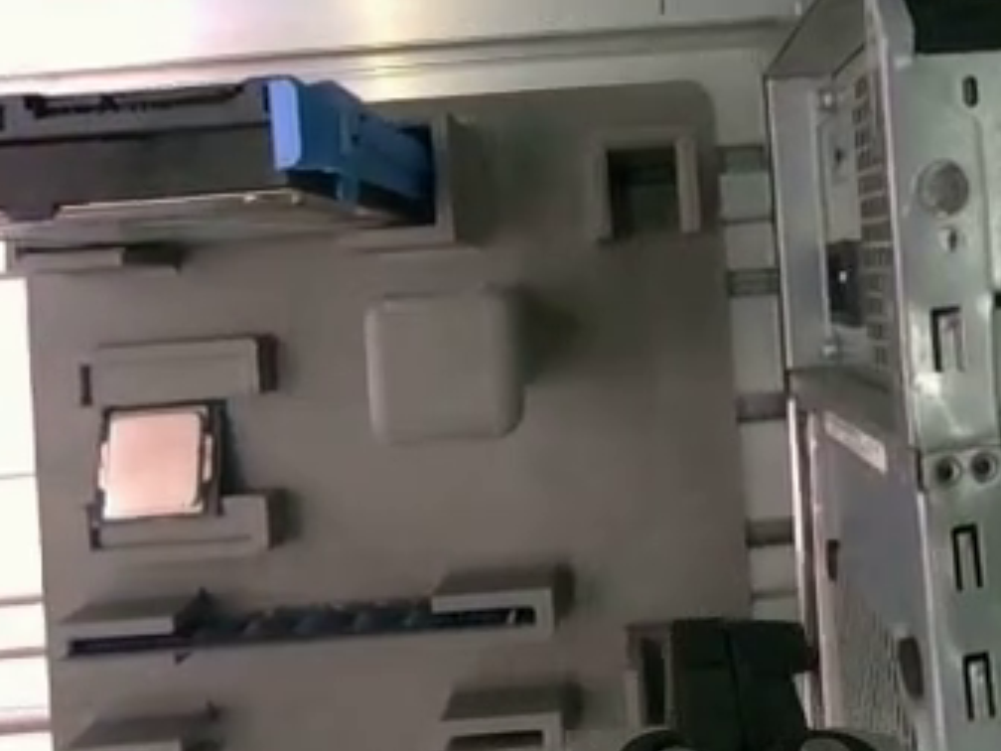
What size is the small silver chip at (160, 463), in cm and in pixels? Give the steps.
Physical span ≈ 3.5 cm
Edge pixels: (98, 467), (214, 460)
Span in the image = √((214 − 98)² + (467 − 460)²) = 116 px
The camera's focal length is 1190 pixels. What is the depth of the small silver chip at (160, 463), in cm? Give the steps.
Depth = focal length × physical span ÷ span in the image = 1190 × 3.5 ÷ 116 = 35.9 cm
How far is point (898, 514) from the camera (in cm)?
22.0
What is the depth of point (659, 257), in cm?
37.3
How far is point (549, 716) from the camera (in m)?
0.34
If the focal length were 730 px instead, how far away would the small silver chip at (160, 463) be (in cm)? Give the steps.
Depth = focal length × physical span ÷ span in the image = 730 × 3.5 ÷ 116 = 22.0 cm
